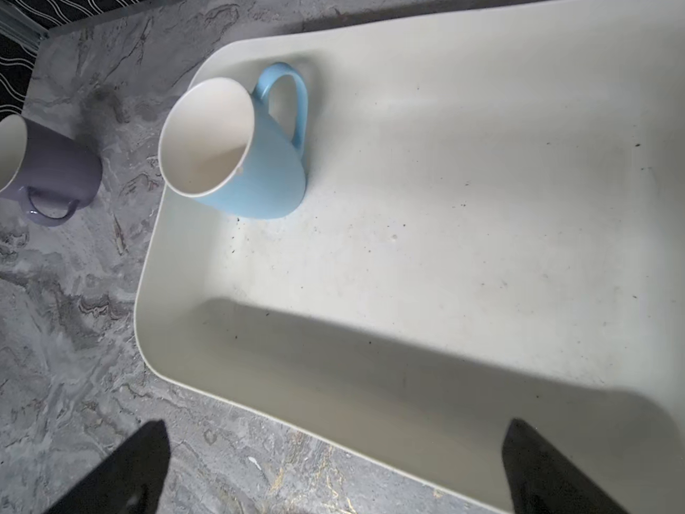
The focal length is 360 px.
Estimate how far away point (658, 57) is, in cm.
21.1
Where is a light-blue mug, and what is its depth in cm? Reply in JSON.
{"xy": [210, 136], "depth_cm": 27.6}
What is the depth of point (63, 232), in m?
0.463
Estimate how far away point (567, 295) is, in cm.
23.4
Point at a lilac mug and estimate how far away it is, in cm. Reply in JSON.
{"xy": [34, 166], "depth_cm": 38.0}
